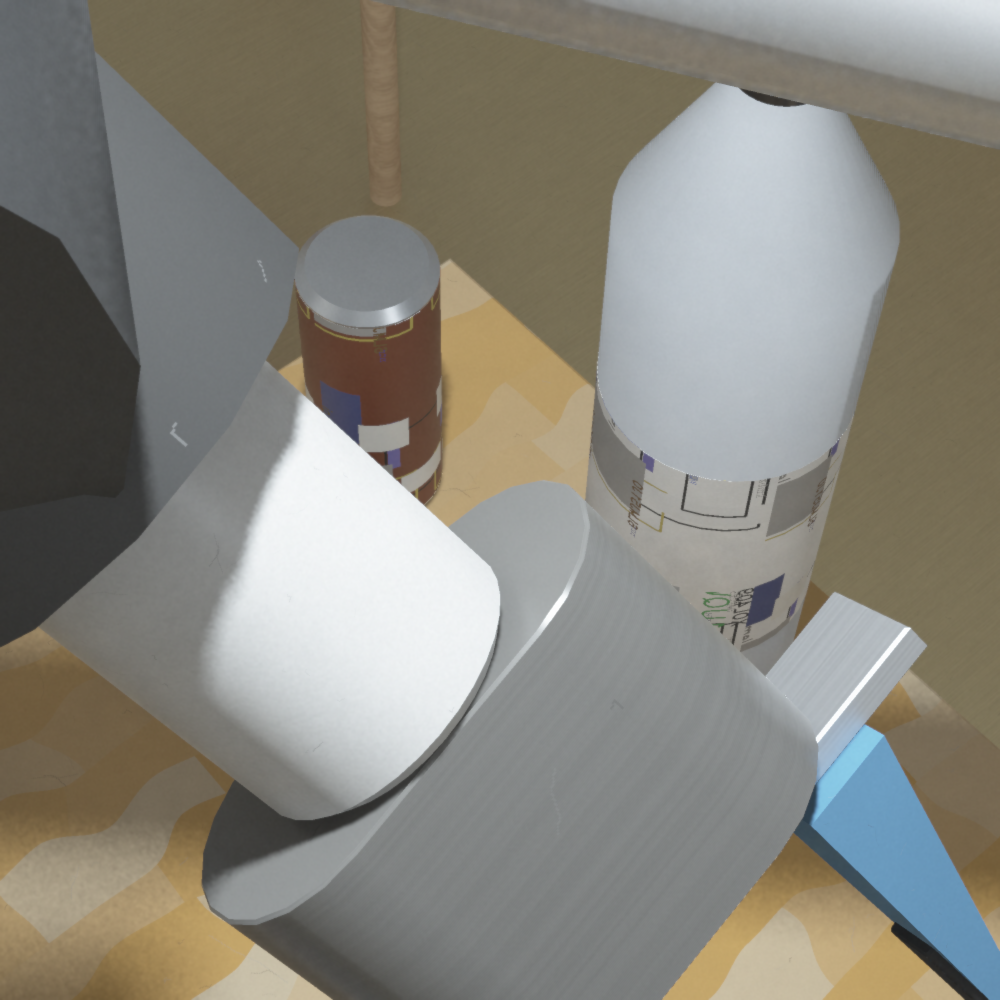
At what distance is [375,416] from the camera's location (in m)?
0.78

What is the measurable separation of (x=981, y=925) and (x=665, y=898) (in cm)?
7.7

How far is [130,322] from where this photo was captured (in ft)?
0.75

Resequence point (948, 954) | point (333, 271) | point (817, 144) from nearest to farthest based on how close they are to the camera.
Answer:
point (948, 954) → point (817, 144) → point (333, 271)

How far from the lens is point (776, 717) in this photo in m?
0.32

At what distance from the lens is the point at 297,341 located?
172.3cm

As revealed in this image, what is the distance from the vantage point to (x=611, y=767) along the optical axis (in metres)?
0.30

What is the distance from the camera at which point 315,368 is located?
0.77m

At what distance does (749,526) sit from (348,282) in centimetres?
17.0

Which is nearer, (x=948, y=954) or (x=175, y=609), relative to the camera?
(x=175, y=609)

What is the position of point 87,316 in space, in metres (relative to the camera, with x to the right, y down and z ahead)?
(-0.043, -0.019, 0.218)

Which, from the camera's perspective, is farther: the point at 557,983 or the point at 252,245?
the point at 557,983

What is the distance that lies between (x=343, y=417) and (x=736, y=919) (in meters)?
0.24

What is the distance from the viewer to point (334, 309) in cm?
73.4

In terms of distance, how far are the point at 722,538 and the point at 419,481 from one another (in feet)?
0.56

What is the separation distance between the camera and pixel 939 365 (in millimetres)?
1719

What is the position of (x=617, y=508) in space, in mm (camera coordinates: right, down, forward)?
(41, 3, 714)
